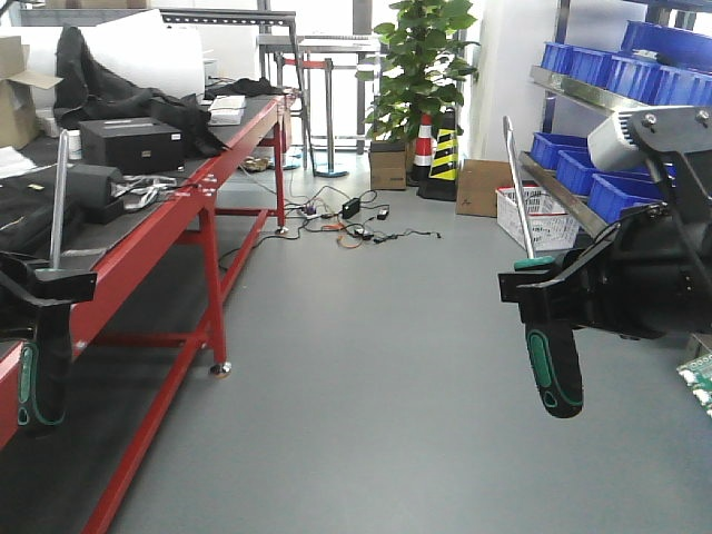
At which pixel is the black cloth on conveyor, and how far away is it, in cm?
(88, 83), 219.4 cm
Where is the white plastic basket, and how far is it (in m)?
(552, 226), 3.114 m
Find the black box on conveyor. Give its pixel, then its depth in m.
(136, 145), 1.648 m
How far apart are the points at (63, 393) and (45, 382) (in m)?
0.013
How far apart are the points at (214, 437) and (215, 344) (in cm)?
35.0
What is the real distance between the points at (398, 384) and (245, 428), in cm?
58.0
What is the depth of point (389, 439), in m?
1.807
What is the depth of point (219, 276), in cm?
191.1
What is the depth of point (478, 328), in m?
2.303
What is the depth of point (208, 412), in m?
1.882
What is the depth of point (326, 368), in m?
2.079
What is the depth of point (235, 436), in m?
1.809
